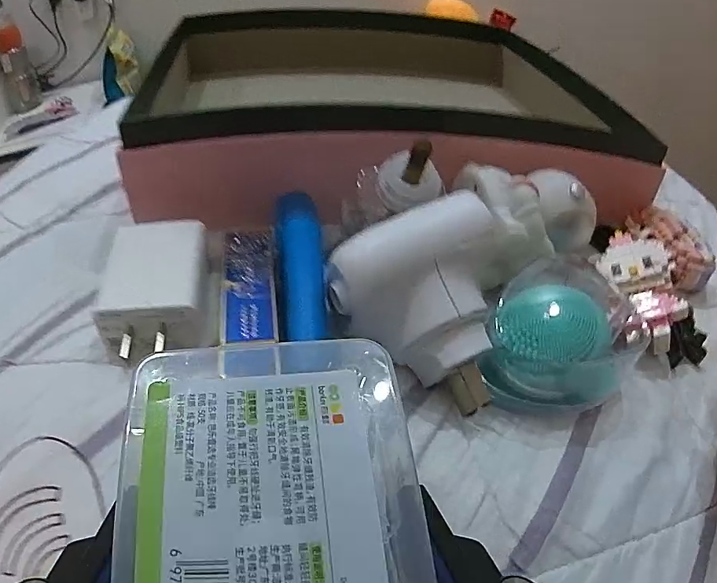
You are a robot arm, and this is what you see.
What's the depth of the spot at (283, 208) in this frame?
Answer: 0.200 m
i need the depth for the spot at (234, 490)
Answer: 0.077 m
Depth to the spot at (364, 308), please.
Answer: 0.150 m
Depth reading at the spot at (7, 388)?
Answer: 0.139 m
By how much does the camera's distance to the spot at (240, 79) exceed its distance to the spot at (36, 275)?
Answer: 0.174 m
